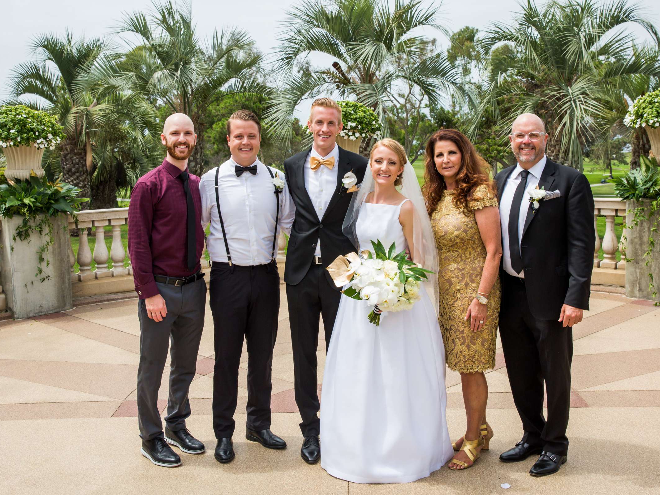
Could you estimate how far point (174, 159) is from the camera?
152 inches

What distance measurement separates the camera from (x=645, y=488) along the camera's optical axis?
330 cm

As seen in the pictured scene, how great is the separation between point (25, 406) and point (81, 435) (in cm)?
83

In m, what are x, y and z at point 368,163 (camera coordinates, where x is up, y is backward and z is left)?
(0.56, -4.01, -0.26)

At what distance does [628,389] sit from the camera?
4.76 m

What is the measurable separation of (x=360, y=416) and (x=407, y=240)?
3.58 feet

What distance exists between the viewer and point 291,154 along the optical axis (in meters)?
23.5

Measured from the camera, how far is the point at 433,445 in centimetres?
358

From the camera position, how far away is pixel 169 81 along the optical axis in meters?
13.6

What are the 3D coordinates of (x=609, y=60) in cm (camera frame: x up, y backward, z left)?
(414, -1329, -619)

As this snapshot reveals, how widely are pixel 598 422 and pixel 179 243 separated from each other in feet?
10.2

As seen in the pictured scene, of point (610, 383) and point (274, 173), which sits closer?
point (274, 173)

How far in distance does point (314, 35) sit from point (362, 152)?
8.88 ft

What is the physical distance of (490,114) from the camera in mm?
15225

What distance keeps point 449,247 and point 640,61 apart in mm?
11328

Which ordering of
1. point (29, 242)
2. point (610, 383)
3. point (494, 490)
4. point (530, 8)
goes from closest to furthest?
point (494, 490) < point (610, 383) < point (29, 242) < point (530, 8)

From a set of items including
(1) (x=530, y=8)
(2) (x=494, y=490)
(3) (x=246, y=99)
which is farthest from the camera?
(3) (x=246, y=99)

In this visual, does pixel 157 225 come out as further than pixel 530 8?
No

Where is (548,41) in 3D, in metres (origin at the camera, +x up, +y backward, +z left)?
(4.38, -12.78, -4.65)

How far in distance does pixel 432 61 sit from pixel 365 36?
1522 mm

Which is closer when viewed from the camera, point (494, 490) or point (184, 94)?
point (494, 490)

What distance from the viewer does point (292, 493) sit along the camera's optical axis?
134 inches

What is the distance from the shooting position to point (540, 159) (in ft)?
12.0
